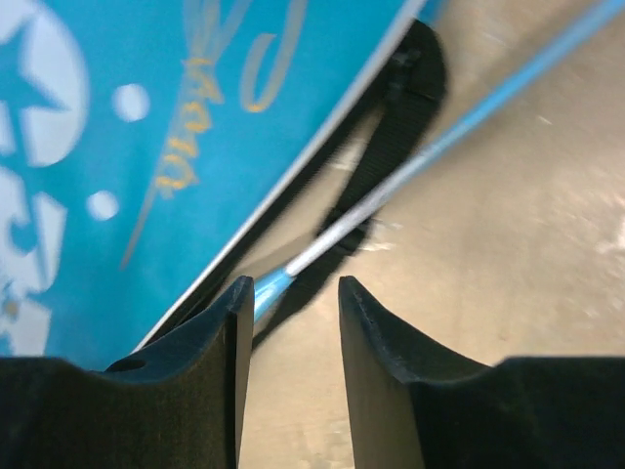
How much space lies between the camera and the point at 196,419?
0.209 ft

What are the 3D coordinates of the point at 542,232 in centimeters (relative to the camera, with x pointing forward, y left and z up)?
(18.3, -9.8, 0.1)

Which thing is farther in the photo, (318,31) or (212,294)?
(212,294)

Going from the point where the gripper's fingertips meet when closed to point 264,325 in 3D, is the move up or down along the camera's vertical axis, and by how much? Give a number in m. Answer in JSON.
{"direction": "down", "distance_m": 0.036}

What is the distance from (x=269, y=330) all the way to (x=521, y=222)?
0.475ft

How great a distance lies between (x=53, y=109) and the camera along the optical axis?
23.1 centimetres

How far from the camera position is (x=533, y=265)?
0.188 m

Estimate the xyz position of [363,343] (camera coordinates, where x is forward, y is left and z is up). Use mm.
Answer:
(89, -11, -23)

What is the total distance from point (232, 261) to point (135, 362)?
15.9 centimetres

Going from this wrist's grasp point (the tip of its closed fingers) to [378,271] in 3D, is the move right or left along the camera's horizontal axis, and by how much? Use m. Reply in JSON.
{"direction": "right", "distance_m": 0.038}

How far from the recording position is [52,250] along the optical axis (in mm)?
271

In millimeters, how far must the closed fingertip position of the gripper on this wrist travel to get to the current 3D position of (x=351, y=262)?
71

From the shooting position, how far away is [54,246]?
0.269m

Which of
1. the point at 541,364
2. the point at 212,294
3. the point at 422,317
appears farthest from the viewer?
the point at 212,294

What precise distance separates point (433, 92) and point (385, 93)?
0.064 ft

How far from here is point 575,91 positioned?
0.530 feet

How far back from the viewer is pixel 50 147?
0.241 m

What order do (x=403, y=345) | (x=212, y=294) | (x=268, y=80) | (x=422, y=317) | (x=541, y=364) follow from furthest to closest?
(x=212, y=294), (x=422, y=317), (x=268, y=80), (x=403, y=345), (x=541, y=364)

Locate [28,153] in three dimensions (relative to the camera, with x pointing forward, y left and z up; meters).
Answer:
(0.247, 0.170, 0.048)

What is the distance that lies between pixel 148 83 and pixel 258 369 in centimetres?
17.3

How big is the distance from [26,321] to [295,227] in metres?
0.231

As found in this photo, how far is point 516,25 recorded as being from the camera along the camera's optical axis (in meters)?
0.160

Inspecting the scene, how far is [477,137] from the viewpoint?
177 millimetres

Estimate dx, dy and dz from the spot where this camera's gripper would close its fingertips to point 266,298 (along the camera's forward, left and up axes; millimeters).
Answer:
(89, 20, -18)

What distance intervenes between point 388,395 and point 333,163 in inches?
5.78

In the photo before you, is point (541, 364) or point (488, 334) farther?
point (488, 334)

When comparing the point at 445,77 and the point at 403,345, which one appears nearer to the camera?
the point at 403,345
